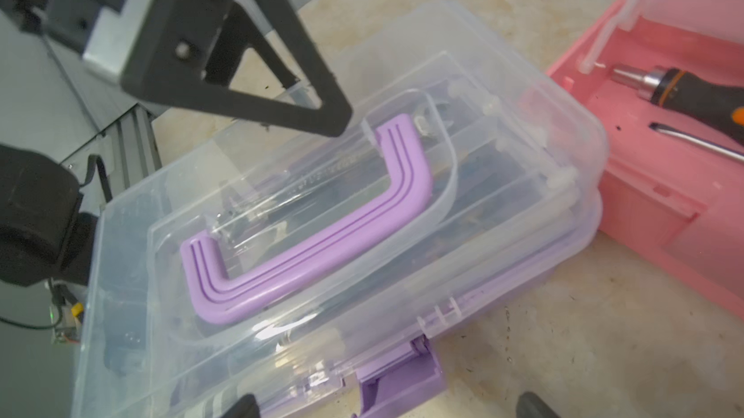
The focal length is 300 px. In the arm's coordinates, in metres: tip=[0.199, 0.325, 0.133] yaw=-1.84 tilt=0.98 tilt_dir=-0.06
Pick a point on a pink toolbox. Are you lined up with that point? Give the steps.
Pink toolbox: pixel (710, 246)
Where the gripper would land if lowered straight down: (423, 392)
Offset right in the picture ≈ 0.133 m
Offset up in the picture ≈ 0.056 m
Picture right, in the arm's axes = (cos(yaw), sin(yaw)) = (cos(-1.84), sin(-1.84)) = (-0.266, -0.964)
Picture up, in the arm's axes = (-sin(yaw), cos(yaw)) = (0.964, -0.266)
Move = offset right × picture right + offset up × picture up = 0.133 × (-0.266, -0.964) + 0.056 × (0.964, -0.266) = (0.019, -0.143) m
Goal = tip + move = (0.199, 0.325) + (0.019, -0.143) = (0.218, 0.182) m
Distance to move = √(0.019² + (-0.143)²) = 0.144 m
Lined up (within 0.02 m)? 0.144 ≥ 0.02, so no
